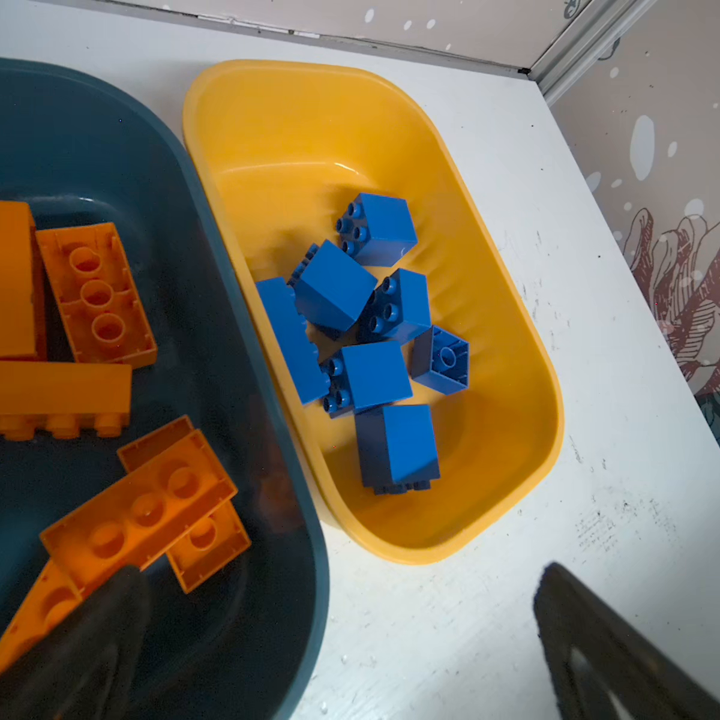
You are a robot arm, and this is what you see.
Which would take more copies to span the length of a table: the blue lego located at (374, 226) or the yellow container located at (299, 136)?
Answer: the blue lego
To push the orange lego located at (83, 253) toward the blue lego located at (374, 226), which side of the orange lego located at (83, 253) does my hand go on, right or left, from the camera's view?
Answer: left
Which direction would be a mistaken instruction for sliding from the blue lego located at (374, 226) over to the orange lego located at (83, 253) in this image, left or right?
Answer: right
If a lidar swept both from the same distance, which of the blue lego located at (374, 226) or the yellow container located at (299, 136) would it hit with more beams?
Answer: the yellow container
